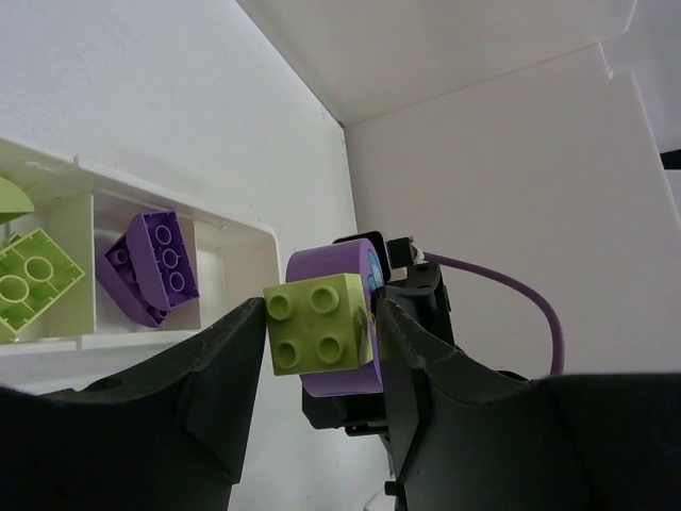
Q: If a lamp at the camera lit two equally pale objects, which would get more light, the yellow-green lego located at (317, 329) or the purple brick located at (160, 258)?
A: the yellow-green lego
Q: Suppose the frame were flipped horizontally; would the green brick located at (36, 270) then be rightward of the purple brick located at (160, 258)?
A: yes
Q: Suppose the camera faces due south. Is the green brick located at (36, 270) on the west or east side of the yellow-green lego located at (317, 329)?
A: east
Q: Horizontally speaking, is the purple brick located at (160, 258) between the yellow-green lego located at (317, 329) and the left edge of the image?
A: yes
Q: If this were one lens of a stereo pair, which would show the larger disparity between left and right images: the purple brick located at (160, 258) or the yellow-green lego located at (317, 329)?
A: the yellow-green lego
